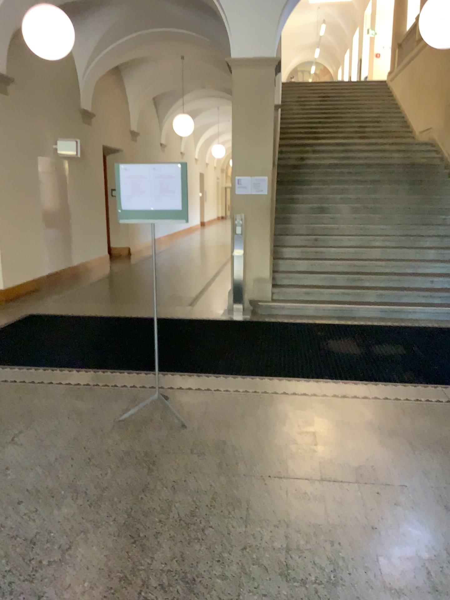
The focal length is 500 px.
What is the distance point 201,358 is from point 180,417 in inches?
45.6

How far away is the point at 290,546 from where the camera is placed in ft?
7.58

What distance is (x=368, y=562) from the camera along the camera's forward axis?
2.21 metres

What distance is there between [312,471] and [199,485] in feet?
2.17

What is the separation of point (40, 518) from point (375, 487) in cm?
176

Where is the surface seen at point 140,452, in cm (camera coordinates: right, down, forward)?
(-52, 99, 312)

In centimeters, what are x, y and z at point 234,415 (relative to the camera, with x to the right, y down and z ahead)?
(8, 89, 366)

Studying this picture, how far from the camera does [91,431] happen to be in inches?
134

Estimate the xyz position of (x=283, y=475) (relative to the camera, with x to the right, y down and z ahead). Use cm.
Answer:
(34, 104, 287)

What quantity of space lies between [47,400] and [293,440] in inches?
75.7

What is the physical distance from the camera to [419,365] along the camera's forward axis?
4590 mm

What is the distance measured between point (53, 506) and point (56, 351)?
2456 mm

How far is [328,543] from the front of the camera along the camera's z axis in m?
2.32

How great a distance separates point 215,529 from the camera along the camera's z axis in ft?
7.91

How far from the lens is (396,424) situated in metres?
3.49

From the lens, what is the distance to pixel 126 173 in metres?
3.35

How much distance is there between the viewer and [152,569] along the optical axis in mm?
2162
